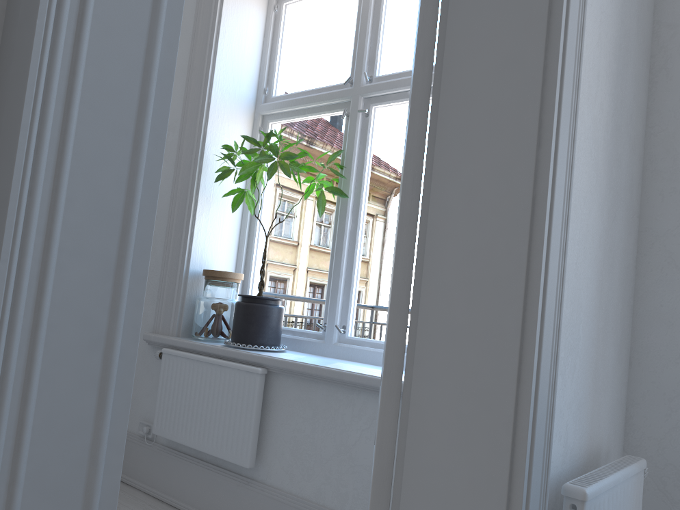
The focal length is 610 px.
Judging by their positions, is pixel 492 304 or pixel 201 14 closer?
pixel 492 304

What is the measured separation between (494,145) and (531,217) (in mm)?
153

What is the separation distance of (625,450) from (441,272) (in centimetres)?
92

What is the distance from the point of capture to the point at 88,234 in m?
0.40

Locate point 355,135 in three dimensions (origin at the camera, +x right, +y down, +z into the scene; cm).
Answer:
(7, -55, 280)

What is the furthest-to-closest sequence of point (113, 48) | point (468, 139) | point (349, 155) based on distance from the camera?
point (349, 155)
point (468, 139)
point (113, 48)

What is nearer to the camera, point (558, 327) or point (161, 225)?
point (558, 327)

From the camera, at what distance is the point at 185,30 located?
10.6ft

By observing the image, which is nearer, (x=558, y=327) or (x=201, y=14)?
(x=558, y=327)

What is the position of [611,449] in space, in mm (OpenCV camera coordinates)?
(696, 499, 1552)

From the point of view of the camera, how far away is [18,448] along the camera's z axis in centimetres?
36

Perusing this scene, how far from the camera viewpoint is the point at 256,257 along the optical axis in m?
3.17

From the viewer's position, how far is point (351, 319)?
8.94 feet

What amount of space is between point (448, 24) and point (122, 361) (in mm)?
1005

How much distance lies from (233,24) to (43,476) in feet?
10.1

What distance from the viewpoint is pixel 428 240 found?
3.79 feet

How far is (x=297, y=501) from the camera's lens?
2295 mm

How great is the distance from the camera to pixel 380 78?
109 inches

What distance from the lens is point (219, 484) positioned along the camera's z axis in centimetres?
257

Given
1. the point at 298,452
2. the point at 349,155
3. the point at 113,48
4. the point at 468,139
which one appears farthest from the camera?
the point at 349,155

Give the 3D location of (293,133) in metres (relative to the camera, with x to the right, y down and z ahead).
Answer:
(-0.24, -0.62, 3.13)

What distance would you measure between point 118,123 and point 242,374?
2169 mm

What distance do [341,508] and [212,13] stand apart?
240cm
